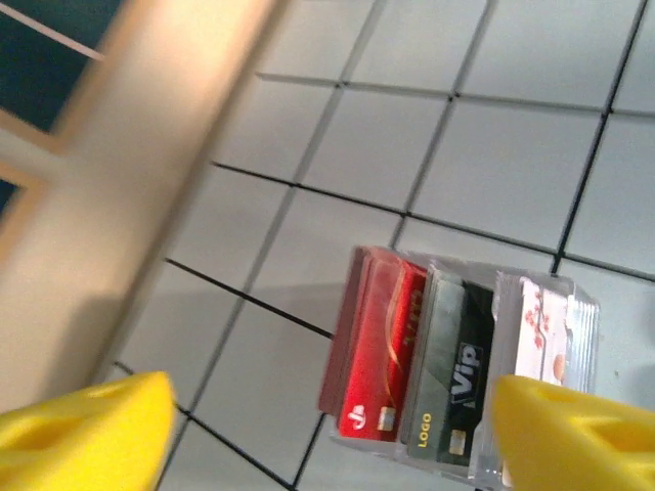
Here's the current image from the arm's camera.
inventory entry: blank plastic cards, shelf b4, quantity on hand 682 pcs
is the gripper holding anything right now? no, its fingers are open and it doesn't look like it's gripping anything.
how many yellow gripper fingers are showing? two
The red card located at (375,357), length end to end (millimetres)? Tell me briefly. Somewhere around 89 mm.
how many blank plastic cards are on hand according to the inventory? 682 pcs
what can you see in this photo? a clear plastic box of red, dark and white cards on a white tiled surface, two yellow gripper fingers, and a blurry pale structure with dark panels on the left.
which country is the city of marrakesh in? morocco
